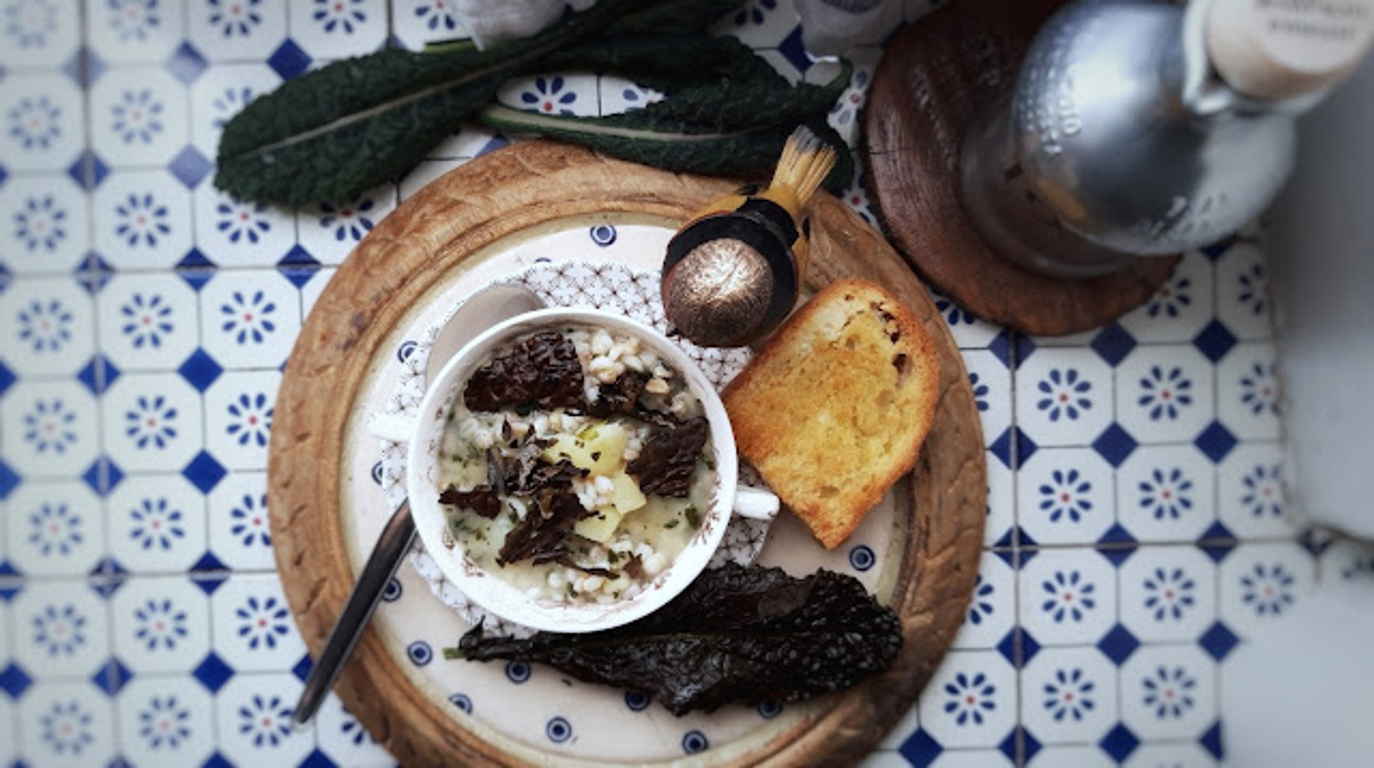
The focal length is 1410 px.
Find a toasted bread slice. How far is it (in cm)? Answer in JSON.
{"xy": [836, 404], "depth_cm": 54.5}
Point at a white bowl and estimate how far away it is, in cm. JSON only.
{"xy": [509, 593], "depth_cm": 52.4}
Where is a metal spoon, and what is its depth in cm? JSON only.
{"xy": [400, 520], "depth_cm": 54.1}
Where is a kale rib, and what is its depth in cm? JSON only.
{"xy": [726, 642], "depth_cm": 55.2}
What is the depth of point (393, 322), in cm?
56.1
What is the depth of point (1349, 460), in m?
0.574
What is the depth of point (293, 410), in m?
0.566
